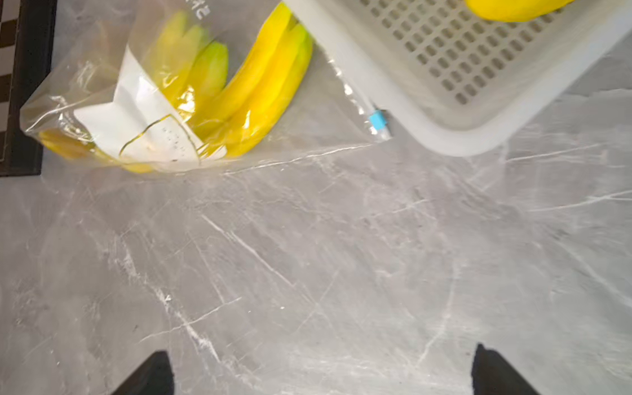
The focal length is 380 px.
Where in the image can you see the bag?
(198, 83)

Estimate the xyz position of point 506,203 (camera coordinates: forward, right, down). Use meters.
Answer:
(0.300, 0.152, 0.003)

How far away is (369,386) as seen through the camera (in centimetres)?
33.9

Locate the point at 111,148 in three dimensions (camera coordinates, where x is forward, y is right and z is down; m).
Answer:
(0.298, -0.159, -0.037)

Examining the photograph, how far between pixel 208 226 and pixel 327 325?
0.156 metres

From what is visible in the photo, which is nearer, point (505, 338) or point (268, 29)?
point (505, 338)

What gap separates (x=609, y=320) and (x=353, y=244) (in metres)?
0.194

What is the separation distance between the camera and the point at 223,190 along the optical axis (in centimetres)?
40.3

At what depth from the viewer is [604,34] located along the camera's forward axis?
0.617 feet

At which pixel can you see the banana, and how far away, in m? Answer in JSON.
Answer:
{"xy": [264, 77], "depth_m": 0.342}

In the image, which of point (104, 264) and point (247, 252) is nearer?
point (247, 252)

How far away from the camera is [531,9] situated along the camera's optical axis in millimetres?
259

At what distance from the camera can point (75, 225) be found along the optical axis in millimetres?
484

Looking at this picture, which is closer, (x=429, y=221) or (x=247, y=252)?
(x=429, y=221)

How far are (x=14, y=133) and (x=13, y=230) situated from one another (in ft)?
0.414

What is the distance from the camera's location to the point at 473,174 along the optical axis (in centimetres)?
31.0

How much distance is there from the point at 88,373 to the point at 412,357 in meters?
0.373

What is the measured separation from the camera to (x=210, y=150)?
30.3 centimetres

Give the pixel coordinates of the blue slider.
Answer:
[377,118]

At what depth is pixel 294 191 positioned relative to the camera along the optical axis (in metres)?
0.372
